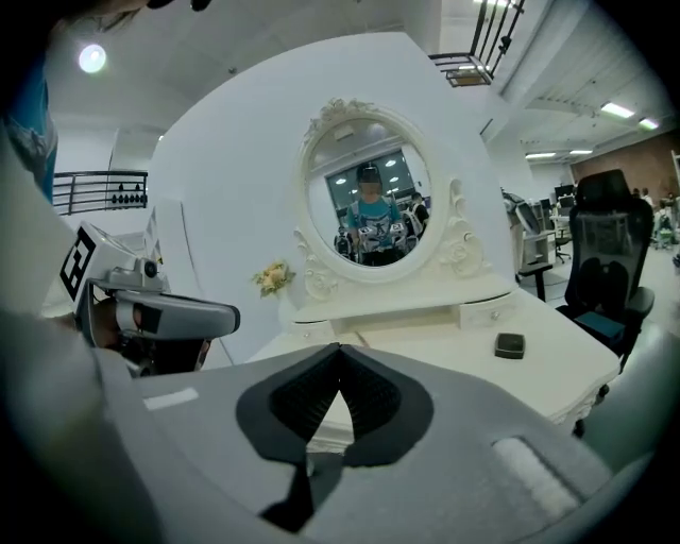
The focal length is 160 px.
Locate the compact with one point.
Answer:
(510,343)

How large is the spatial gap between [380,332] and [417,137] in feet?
2.09

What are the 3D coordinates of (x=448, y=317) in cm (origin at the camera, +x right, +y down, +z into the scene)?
(34.2, 15.6, 43.3)

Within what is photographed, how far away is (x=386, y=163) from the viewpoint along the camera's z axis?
0.49 metres

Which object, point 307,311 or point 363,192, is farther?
point 307,311

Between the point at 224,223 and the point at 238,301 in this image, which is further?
the point at 238,301

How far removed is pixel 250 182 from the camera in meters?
0.69

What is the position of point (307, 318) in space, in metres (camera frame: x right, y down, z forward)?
(-0.111, 0.178, 0.540)

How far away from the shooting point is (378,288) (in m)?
0.55

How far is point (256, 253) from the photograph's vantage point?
0.76 metres

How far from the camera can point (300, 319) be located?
548mm

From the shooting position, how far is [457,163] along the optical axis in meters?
0.38

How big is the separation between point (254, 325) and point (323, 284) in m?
0.65

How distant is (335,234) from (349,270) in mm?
150

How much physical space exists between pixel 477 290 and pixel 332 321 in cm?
44.7

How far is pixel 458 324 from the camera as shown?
0.38 meters

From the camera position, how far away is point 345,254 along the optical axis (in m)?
0.61

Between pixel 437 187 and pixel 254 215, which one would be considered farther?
pixel 254 215
